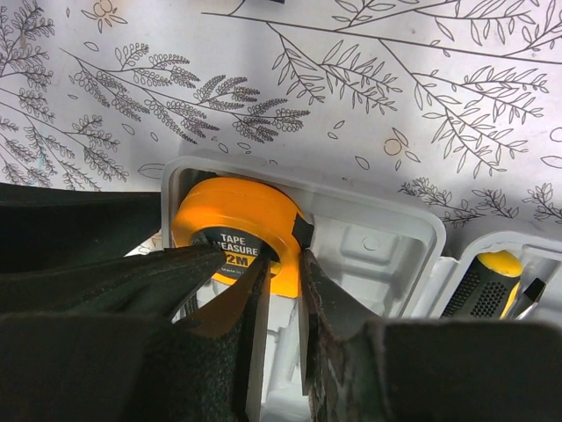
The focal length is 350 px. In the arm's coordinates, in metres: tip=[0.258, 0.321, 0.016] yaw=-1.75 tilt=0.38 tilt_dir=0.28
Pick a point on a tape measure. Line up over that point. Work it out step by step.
Tape measure: pixel (247, 217)
Where the gripper would land: (282, 257)
Gap right in the image ~ -0.012 m
Gap up in the image ~ 0.023 m
Image right, in the arm's axes = (cos(yaw), sin(yaw)) = (cos(-1.75), sin(-1.75)) = (-0.178, -0.984)
Image up, in the arm's axes = (-sin(yaw), cos(yaw)) = (0.984, -0.178)
Move = gap right * image right + gap up * image up = -0.012 * (-0.178, -0.984) + 0.023 * (0.984, -0.178) = (0.025, 0.008) m
Goal = tip + move = (0.258, 0.321) + (0.025, 0.008) = (0.283, 0.329) m
Length of the move = sqrt(0.025**2 + 0.008**2) = 0.026 m
Already lined up (within 0.02 m)? 0.026 >= 0.02, so no
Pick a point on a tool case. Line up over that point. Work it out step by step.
Tool case: pixel (379, 243)
Where the gripper would land: (282, 257)
Gap right in the image ~ 0.042 m
Gap up in the image ~ -0.001 m
Image right, in the arm's axes = (cos(yaw), sin(yaw)) = (cos(-1.75), sin(-1.75)) = (-0.178, -0.984)
Image up, in the arm's axes = (-sin(yaw), cos(yaw)) = (0.984, -0.178)
Move = gap right * image right + gap up * image up = 0.042 * (-0.178, -0.984) + (-0.001) * (0.984, -0.178) = (-0.008, -0.041) m
Goal = tip + move = (0.258, 0.321) + (-0.008, -0.041) = (0.250, 0.280) m
Length of the move = sqrt((-0.008)**2 + (-0.041)**2) = 0.042 m
Already lined up (within 0.02 m)? 0.042 >= 0.02, so no
